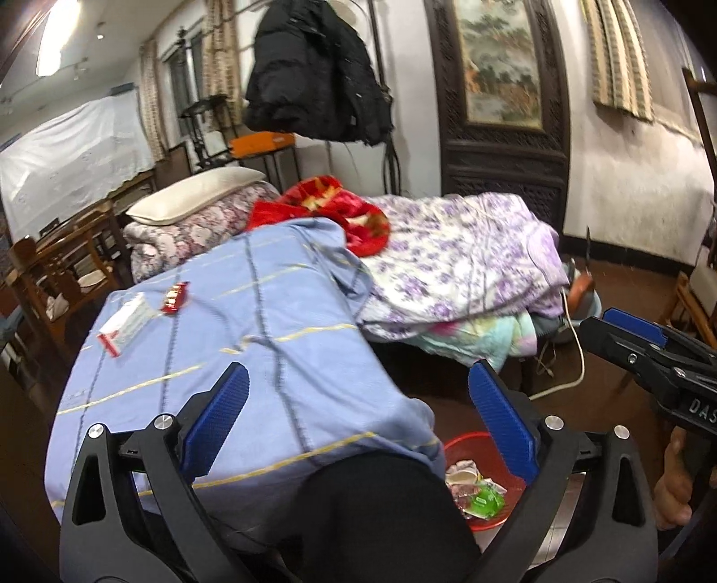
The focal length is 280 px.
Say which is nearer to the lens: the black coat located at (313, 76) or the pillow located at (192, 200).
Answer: The black coat
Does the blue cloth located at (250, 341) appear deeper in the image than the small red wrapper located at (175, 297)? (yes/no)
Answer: No
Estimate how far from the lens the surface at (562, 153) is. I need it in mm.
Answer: 818 mm
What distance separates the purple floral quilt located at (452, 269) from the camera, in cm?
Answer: 59.6 cm
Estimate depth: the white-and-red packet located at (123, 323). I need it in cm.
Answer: 30.2 cm
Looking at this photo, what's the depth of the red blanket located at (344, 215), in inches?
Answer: 36.7 in
